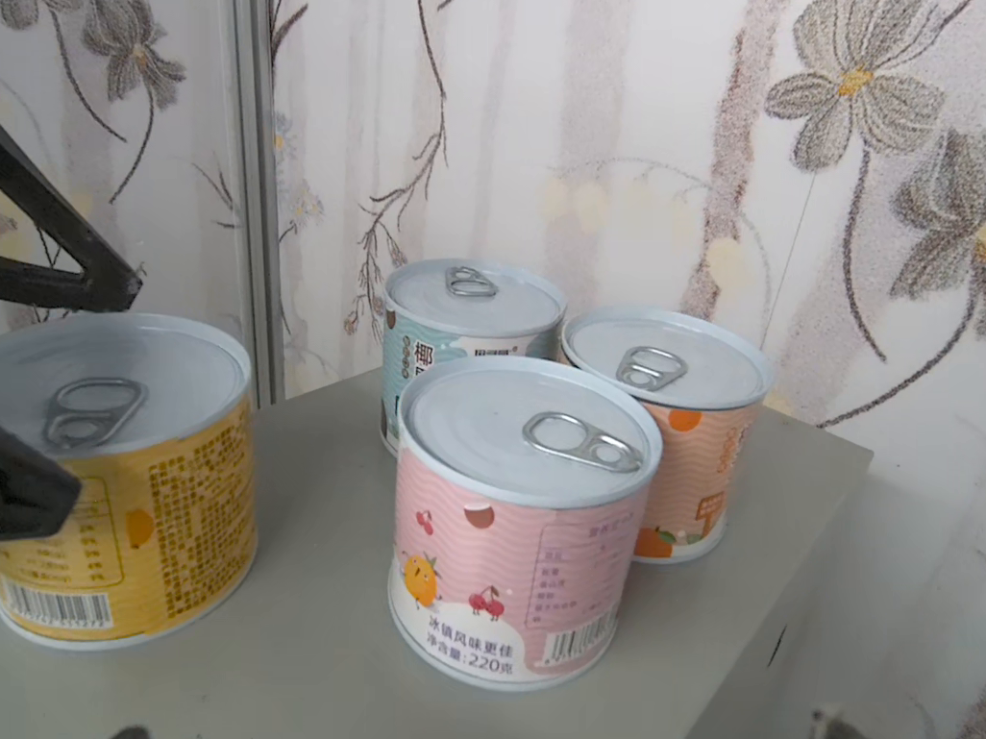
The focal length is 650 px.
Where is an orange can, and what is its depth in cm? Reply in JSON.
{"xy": [697, 375], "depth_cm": 22.3}
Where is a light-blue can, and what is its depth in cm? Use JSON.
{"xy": [459, 307], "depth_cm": 25.6}
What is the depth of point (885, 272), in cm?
39.2
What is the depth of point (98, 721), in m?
0.162
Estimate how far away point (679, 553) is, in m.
0.232
